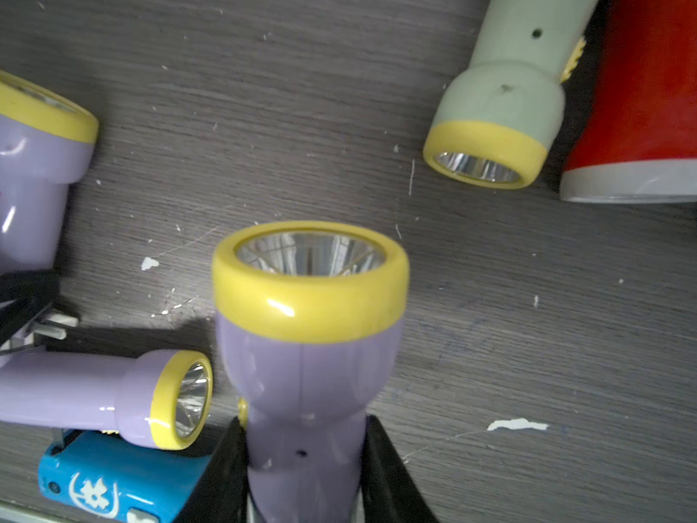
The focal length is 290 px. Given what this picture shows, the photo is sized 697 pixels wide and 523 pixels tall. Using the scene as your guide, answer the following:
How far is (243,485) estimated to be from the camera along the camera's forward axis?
0.249ft

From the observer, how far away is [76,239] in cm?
15.1

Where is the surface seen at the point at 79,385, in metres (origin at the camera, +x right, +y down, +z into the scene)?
(-0.140, 0.060, 0.134)

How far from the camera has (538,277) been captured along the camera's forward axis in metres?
0.170

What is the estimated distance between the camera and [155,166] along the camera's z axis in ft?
0.480

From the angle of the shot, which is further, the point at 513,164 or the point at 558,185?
the point at 558,185

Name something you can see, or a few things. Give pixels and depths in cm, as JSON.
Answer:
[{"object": "blue flashlight", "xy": [111, 480], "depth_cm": 14.7}]

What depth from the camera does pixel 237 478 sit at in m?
0.070

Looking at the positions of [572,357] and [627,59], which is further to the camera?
[572,357]

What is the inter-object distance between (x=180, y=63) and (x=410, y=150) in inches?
4.86

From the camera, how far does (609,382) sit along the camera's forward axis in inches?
7.19

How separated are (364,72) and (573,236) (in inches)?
5.20

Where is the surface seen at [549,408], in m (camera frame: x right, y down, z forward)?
(0.113, 0.079, 0.184)

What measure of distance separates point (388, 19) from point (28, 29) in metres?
0.184

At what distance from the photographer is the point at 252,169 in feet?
0.492

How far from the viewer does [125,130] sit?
0.142m

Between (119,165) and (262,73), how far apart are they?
9.0cm
